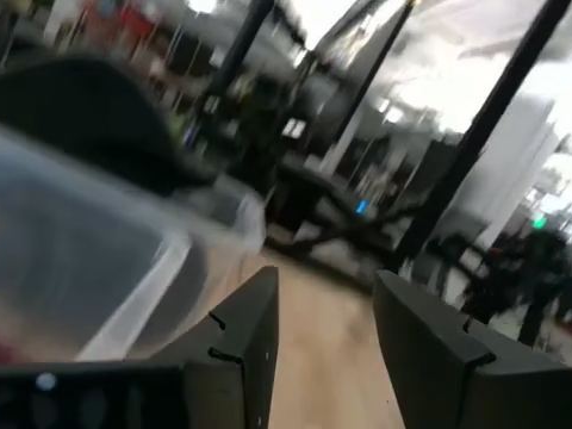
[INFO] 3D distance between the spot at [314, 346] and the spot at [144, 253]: 32 centimetres
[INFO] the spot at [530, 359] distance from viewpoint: 6 centimetres
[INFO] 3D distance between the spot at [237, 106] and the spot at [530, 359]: 59 centimetres
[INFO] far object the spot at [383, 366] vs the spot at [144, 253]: the spot at [383, 366]
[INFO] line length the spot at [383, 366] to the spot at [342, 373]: 10 centimetres
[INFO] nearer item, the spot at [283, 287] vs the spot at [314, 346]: the spot at [314, 346]
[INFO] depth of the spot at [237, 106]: 60 centimetres
